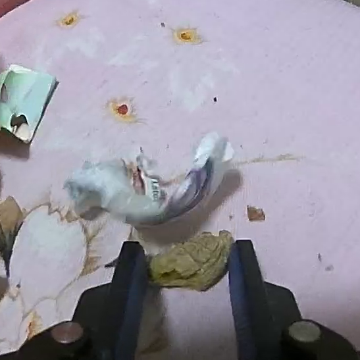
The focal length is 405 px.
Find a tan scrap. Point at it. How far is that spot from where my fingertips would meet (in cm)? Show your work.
Where the fingertips would meet: at (185, 265), depth ≈ 12.9 cm
Tan scrap: at (191, 259), depth ≈ 11.8 cm
Forward = object depth - fingertip depth = 11.8 - 12.9 = -1.1 cm
Right of the fingertips ≈ 0.2 cm
Down from the fingertips ≈ -0.5 cm
Distance = √(forward² + right² + down²) = √((-1.1)² + 0.2² + (-0.5)²) = 1.2 cm
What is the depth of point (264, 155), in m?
0.143
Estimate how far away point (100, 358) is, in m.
0.069
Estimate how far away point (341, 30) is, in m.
0.176
